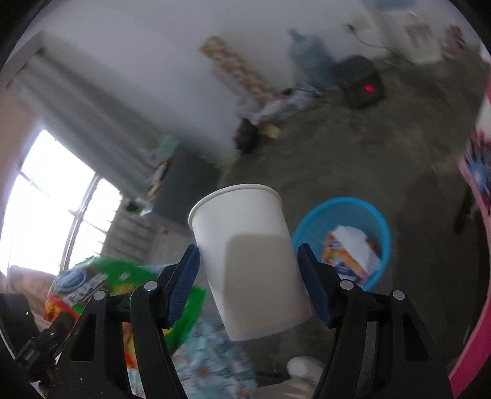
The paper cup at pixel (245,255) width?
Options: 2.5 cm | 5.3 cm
5.3 cm
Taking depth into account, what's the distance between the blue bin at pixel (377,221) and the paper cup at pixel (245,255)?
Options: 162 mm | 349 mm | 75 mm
349 mm
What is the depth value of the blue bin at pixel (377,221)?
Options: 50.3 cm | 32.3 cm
32.3 cm
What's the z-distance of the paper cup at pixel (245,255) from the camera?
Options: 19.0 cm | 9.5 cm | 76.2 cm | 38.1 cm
9.5 cm
